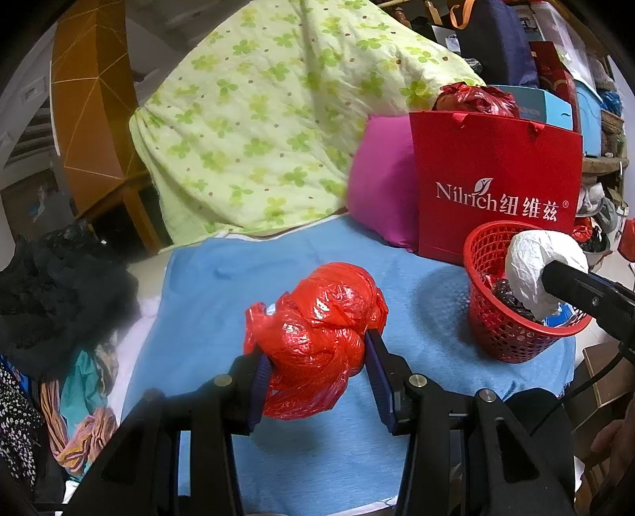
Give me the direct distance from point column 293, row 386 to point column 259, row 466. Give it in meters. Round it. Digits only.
0.27
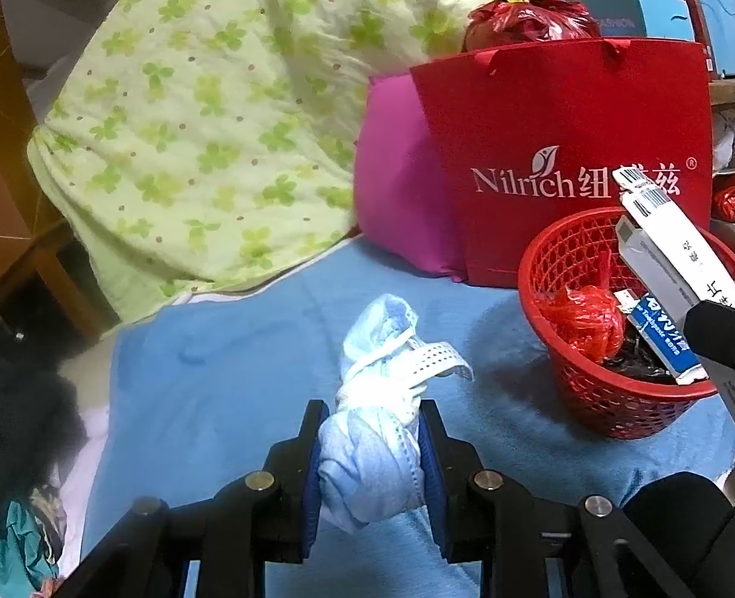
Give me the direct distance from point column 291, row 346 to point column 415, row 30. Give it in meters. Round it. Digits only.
0.66
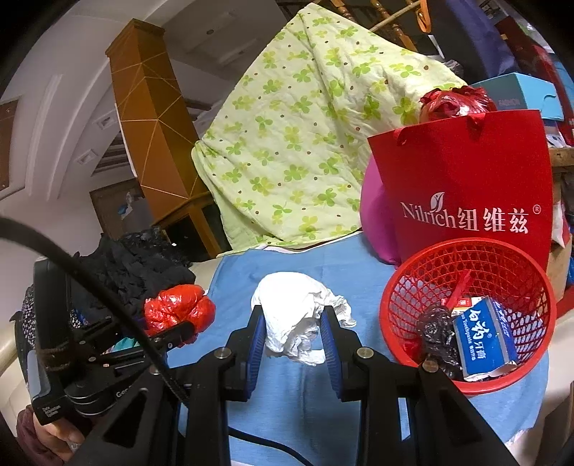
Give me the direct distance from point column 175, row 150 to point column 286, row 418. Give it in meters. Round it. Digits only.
1.41
